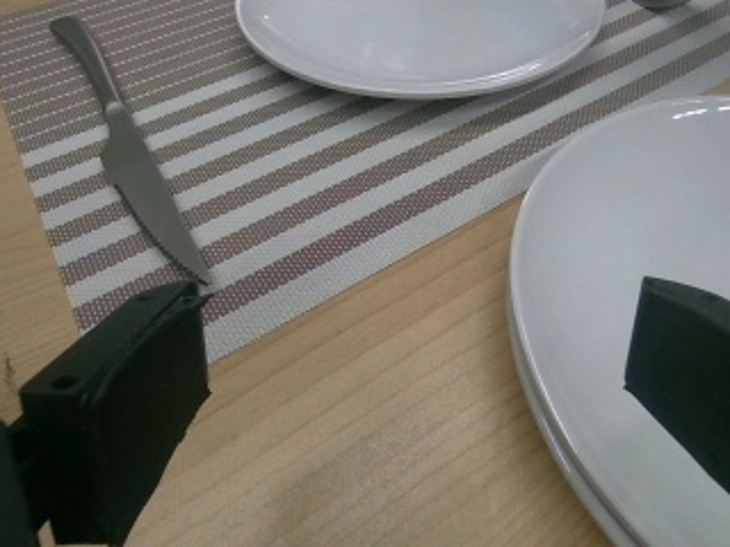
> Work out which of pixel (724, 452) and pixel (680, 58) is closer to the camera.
Pixel (724, 452)
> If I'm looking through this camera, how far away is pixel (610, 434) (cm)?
13.0 cm
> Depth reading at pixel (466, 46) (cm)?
26.3 cm
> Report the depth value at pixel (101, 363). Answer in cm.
6.3 cm
